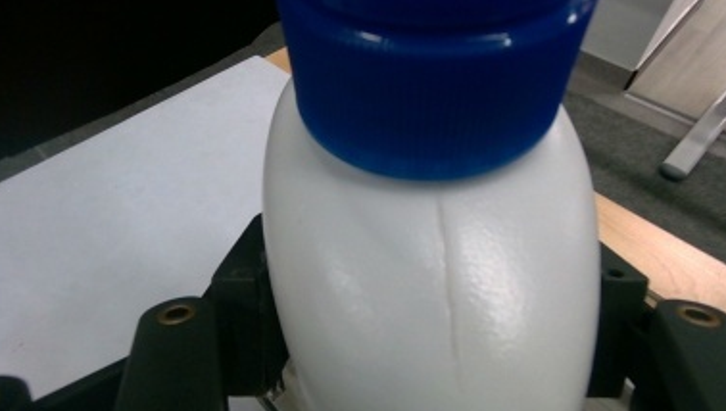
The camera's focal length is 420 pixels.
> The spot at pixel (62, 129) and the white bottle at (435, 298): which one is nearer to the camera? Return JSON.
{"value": "white bottle at (435, 298)"}
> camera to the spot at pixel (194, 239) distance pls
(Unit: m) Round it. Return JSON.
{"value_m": 0.30}
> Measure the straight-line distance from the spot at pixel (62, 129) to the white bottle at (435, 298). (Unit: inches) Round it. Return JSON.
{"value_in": 59}
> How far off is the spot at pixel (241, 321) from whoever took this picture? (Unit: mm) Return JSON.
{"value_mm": 76}
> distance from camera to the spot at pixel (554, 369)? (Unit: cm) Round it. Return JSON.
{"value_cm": 6}
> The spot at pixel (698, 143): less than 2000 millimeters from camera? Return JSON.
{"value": true}
